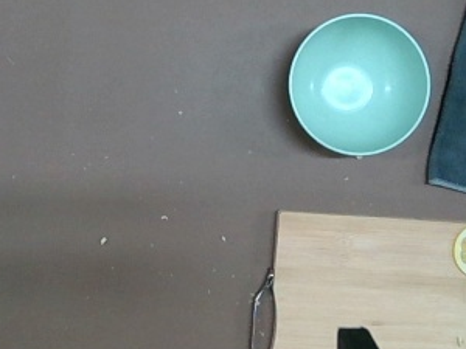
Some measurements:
Query: Is the green bowl at (359, 78) too big across to fit between gripper fingers set to 0.3 m?
[A] No
[B] Yes
Result: A
Query: To place the green bowl at (359, 78) at the cutting board at (376, 273), would a person move it down or up in the picture?
[A] up
[B] down
Result: B
Query: left or right: which way must the cutting board at (376, 273) shift to be centred horizontally in the frame?
[A] left
[B] right
Result: A
